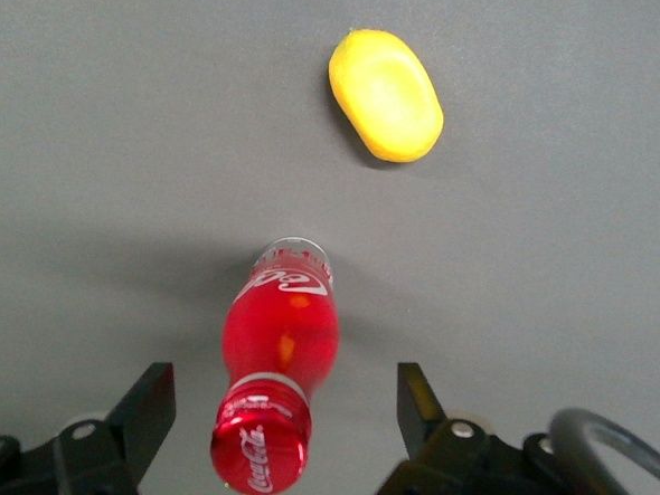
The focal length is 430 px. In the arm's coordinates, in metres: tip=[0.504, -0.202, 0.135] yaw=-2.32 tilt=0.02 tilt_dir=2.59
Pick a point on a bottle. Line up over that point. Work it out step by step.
Bottle: at (281, 333)
Going straight down, the gripper lands at: (280, 375)
Error right in the image ≈ 0.001 m
Error up in the image ≈ 0.019 m
Image right, in the arm's axes = (cos(yaw), sin(yaw)) = (cos(-2.32), sin(-2.32)) = (-0.681, -0.732)
Image up, in the arm's axes = (-sin(yaw), cos(yaw)) = (0.732, -0.681)
Move = error right * image right + error up * image up = 0.001 * (-0.681, -0.732) + 0.019 * (0.732, -0.681) = (0.013, -0.014) m
Target = tip + move = (0.504, -0.202) + (0.013, -0.014) = (0.517, -0.216) m
Length of the move = sqrt(0.013^2 + (-0.014)^2) = 0.019 m
Lined up to begin with (within 0.02 m)? 0.019 < 0.02, so yes
